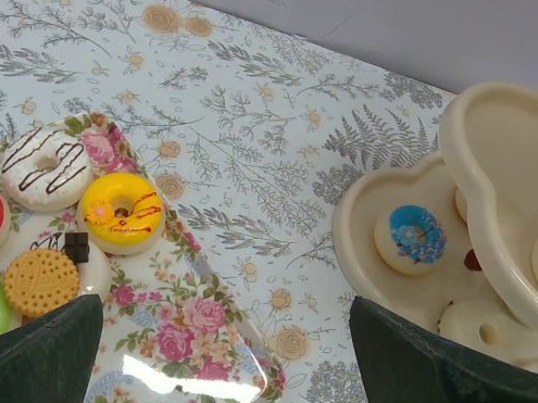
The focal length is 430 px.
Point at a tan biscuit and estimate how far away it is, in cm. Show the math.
Location: (42, 281)
Edges: (7, 298), (73, 263)
Apparent span = √((73 − 7)² + (298 − 263)²) = 75 px
True span ≈ 4.7 cm
Distance = focal length × true span / apparent span = 430 × 4.7 / 75 = 26.9 cm
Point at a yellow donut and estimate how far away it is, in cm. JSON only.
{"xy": [122, 209], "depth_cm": 33.6}
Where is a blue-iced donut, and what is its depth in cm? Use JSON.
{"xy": [414, 236], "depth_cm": 39.1}
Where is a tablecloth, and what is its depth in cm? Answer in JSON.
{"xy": [249, 123], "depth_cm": 43.5}
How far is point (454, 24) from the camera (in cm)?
45.5
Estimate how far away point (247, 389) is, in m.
0.34
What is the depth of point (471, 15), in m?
0.44
